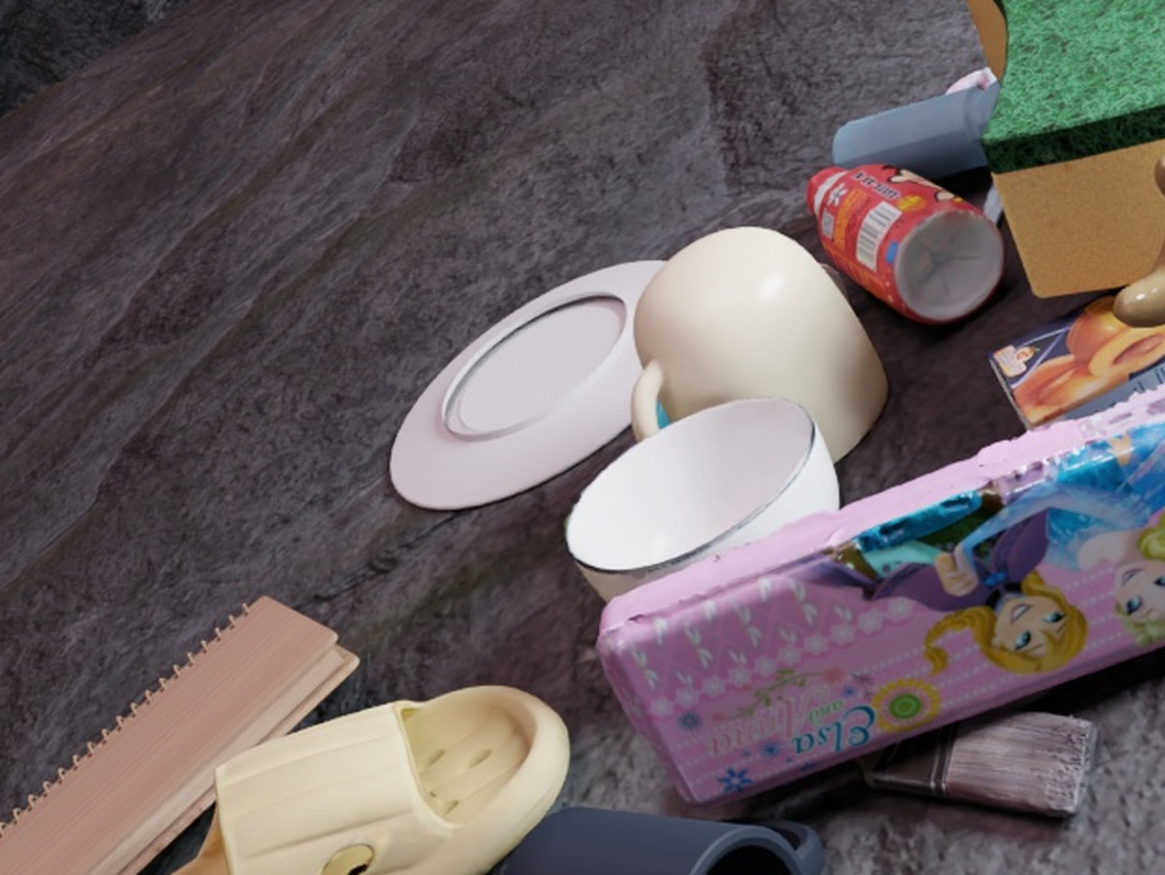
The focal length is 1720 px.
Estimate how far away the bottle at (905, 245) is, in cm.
84.3
